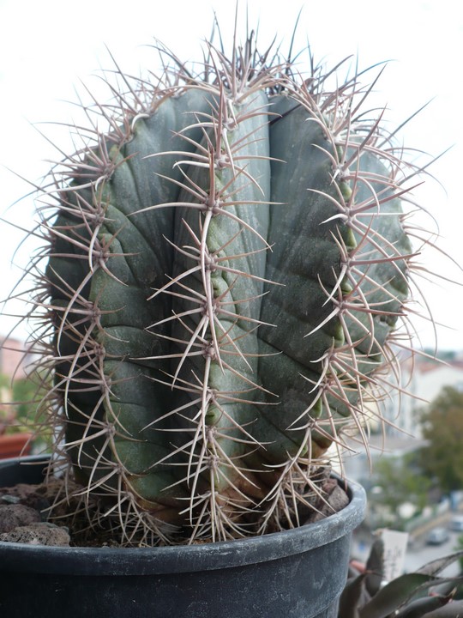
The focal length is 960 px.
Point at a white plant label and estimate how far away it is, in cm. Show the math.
Position in the image: (393, 553)
Edge pixels: (391, 580), (395, 530)
Apparent span = sqrt((395 - 391)^2 + (580 - 530)^2) = 50 px
Actual span ≈ 3.5 cm
Distance from the camera = focal length * actual span / apparent span = 960 * 3.5 / 50 = 67.2 cm
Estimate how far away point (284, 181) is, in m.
0.523
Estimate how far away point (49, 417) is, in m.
0.563
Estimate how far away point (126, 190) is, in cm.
52.2
